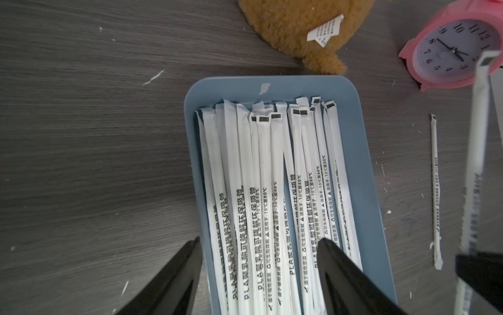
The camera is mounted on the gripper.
Input: Tell me if the blue-grey storage box at pixel [272, 83] is further right than the fingers. (Y/N)
Output: Y.
Input: Seen from my wrist camera, is the blue-grey storage box at pixel [272, 83] above or below my line, and how far?
Output: Up: 6.7 cm.
Input: How far away does the blue-grey storage box at pixel [272, 83] sit from the point where this was shot?
Output: 17.3 cm.
